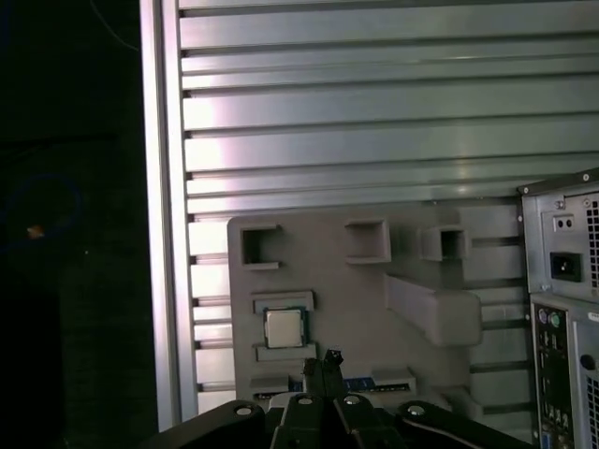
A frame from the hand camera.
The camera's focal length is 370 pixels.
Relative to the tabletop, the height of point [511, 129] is 0.0 cm.
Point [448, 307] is 14.5 cm above the tabletop.
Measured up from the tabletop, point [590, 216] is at 6.8 cm.
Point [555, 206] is 3.3 cm above the tabletop.
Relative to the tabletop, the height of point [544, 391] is 1.6 cm.
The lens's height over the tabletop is 35.3 cm.
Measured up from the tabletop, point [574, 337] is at 6.1 cm.
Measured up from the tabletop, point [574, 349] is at 5.9 cm.
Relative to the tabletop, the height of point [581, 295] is 5.3 cm.
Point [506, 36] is 0.0 cm above the tabletop.
